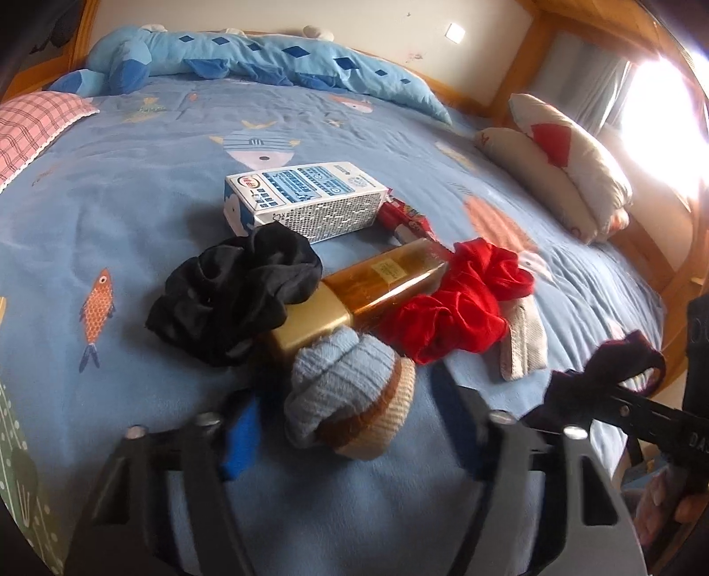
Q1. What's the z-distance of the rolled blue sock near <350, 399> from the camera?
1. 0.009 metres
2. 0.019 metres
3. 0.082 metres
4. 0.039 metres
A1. 3.

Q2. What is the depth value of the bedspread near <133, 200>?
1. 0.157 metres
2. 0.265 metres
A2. 1.

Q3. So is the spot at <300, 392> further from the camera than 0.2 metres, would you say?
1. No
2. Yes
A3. 1.

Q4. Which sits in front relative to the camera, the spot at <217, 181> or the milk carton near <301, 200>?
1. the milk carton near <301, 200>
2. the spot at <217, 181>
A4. 1.

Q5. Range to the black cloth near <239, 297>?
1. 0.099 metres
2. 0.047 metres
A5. 1.

